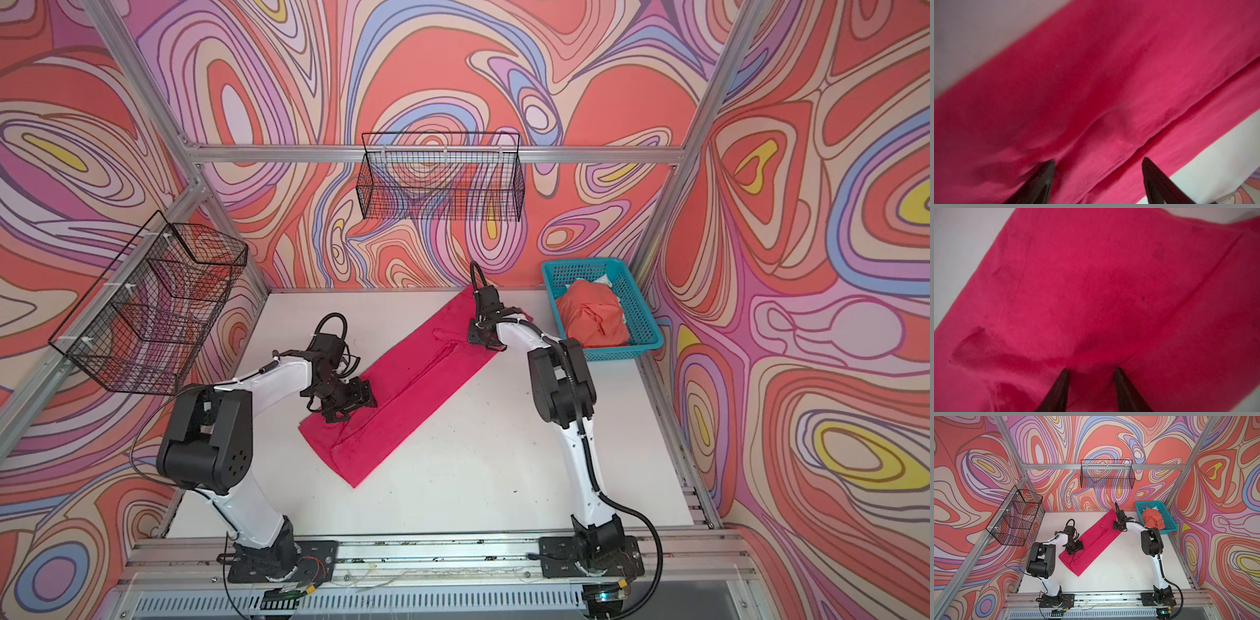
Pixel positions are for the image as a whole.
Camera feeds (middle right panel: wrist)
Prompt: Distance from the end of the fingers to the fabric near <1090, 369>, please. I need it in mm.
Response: About 3 mm.

